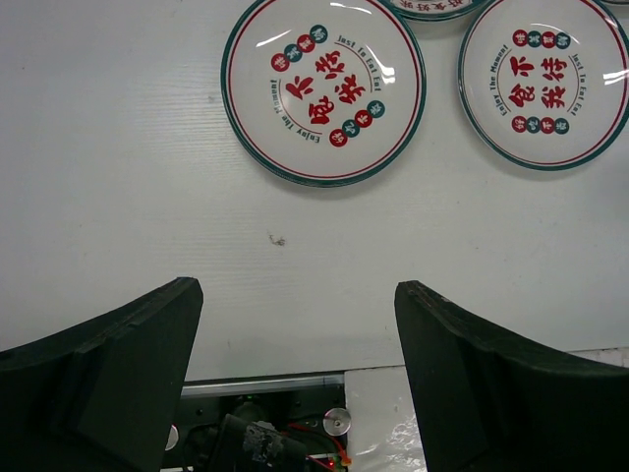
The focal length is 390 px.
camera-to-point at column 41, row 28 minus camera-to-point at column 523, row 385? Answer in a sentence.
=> The point at column 41, row 28 is 0.313 m farther back.
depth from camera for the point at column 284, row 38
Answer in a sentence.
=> The point at column 284, row 38 sits about 0.376 m away.
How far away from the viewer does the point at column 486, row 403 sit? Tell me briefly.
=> 0.074 m or so.
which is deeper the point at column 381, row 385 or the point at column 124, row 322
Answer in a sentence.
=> The point at column 381, row 385 is further away.
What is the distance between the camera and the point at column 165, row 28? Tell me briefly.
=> Estimated at 0.384 m.
